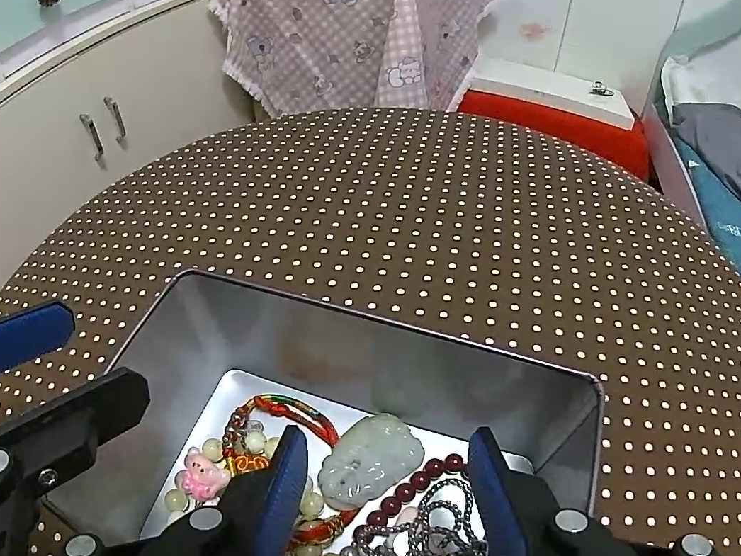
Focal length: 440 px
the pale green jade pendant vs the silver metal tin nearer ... The silver metal tin.
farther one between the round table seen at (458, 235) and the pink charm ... The round table.
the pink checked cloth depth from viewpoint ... 79.8 cm.
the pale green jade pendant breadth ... 2.8 cm.
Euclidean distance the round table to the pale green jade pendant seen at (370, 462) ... 14.8 cm.
